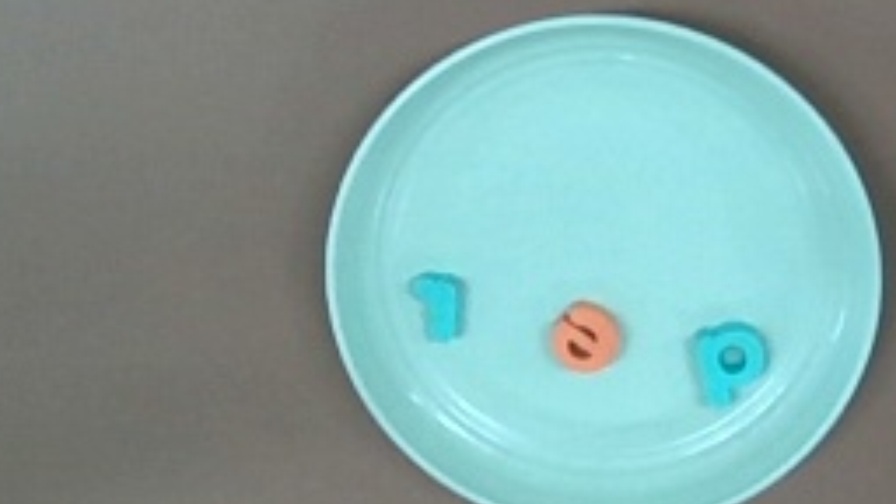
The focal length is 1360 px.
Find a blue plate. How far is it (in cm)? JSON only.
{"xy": [586, 166], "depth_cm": 49.2}
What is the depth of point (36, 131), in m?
0.50
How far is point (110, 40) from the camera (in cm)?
48.6
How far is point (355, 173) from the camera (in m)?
0.47
